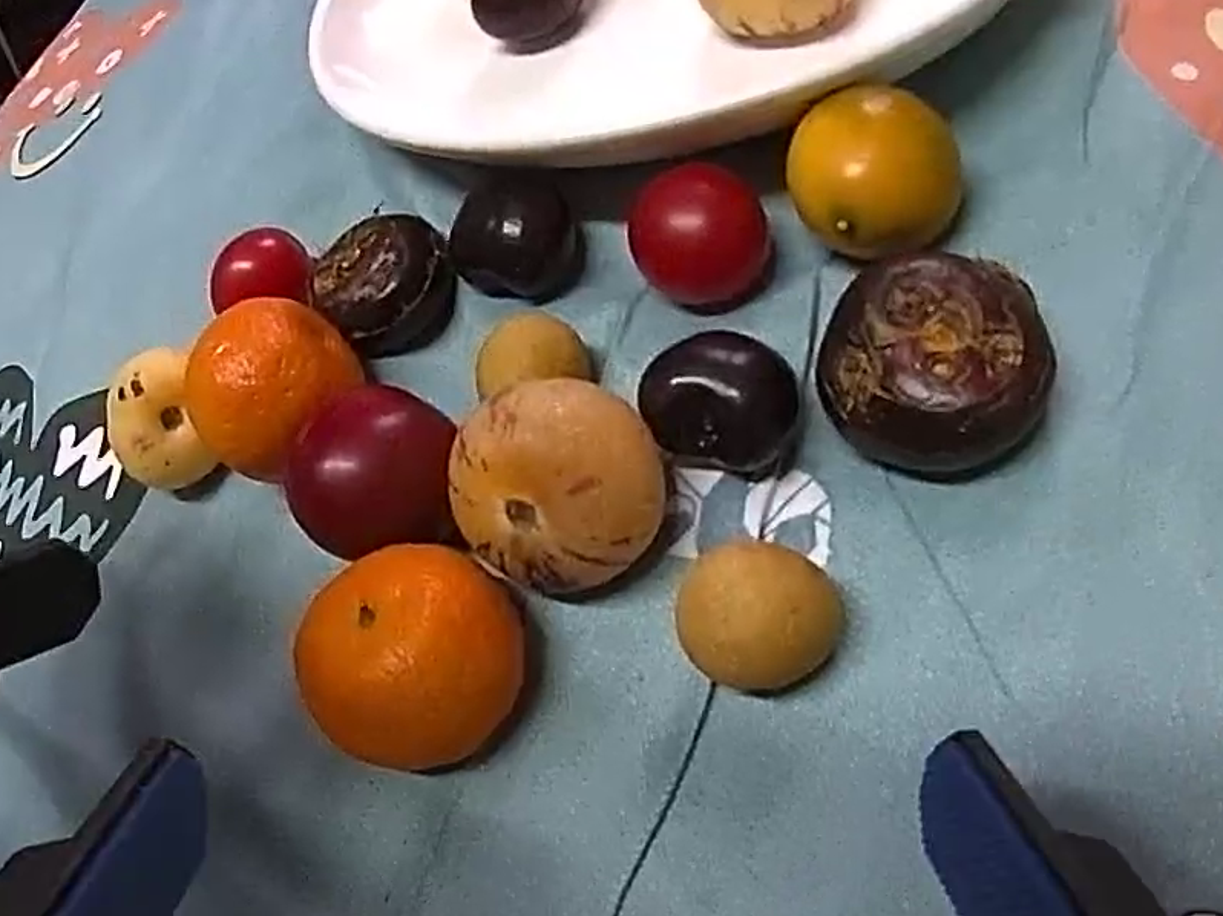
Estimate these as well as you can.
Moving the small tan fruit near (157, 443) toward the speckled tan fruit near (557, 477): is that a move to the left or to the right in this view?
right
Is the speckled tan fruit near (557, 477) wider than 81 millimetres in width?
No.
